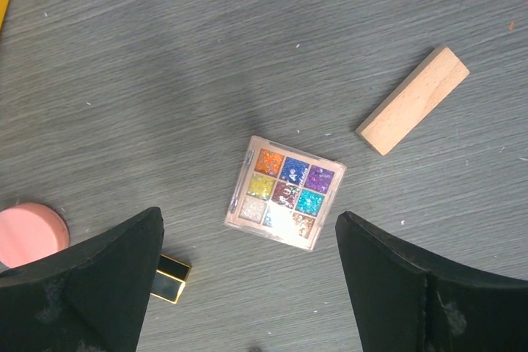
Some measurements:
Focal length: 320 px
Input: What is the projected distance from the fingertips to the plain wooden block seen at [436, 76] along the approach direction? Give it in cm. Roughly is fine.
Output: 10 centimetres ahead.
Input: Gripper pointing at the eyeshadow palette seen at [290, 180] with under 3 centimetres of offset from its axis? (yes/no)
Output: no
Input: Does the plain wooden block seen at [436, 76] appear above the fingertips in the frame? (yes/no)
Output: Yes.
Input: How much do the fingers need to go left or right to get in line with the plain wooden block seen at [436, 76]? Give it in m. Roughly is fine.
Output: Looks like 0.12 metres to the right.
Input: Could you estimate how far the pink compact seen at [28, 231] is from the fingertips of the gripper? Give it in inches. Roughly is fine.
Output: That's about 8 inches.
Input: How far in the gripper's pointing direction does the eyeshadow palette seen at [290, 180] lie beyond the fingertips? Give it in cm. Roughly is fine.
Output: Around 7 centimetres forward.
